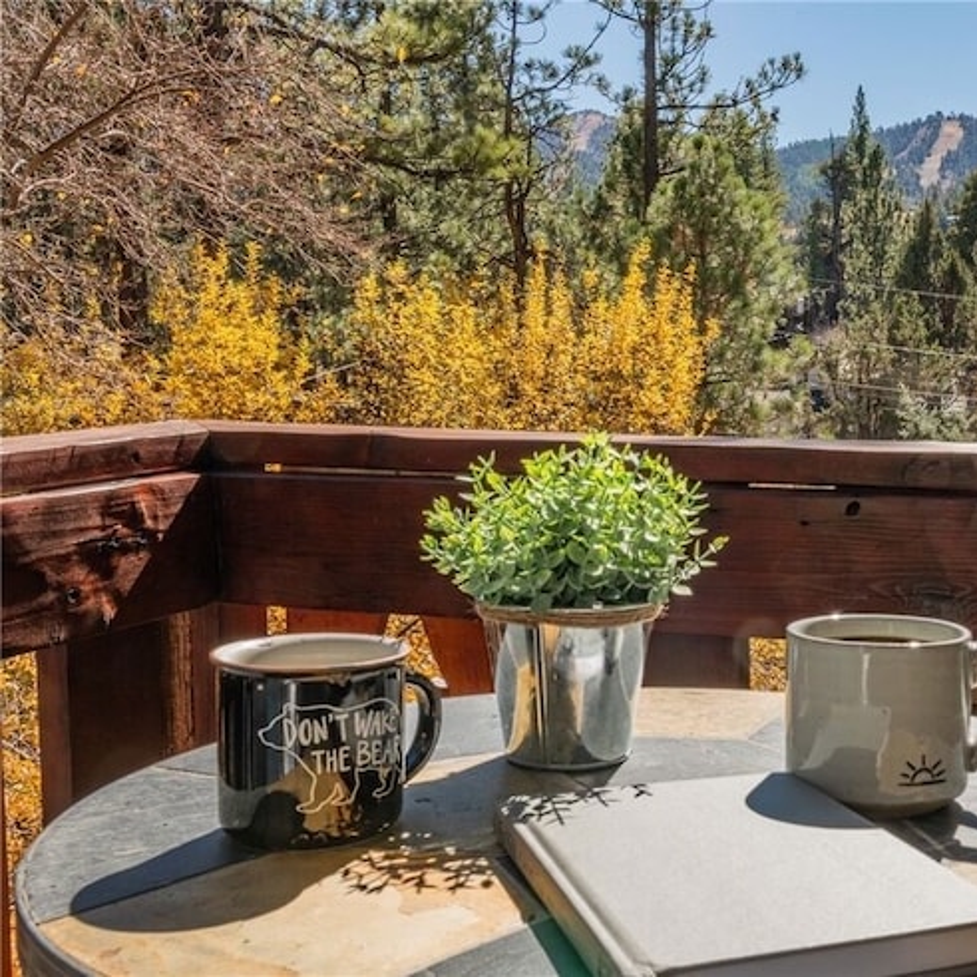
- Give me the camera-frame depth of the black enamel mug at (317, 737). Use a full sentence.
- The camera is separated from the black enamel mug at (317, 737) by 98.4 centimeters.
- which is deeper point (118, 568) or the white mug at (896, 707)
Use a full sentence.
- Comparing the white mug at (896, 707) and point (118, 568), the more distant object is point (118, 568).
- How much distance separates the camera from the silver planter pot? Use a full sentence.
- The silver planter pot has a depth from the camera of 108.7 centimeters.
